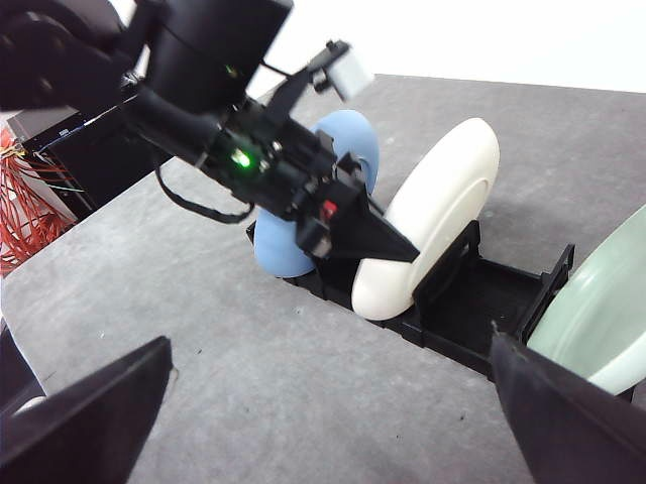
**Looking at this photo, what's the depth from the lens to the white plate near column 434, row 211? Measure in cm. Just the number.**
33.8

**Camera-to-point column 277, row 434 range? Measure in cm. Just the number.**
42.0

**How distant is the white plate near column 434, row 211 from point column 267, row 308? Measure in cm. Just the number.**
27.4

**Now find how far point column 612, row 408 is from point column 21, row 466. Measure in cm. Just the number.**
9.9

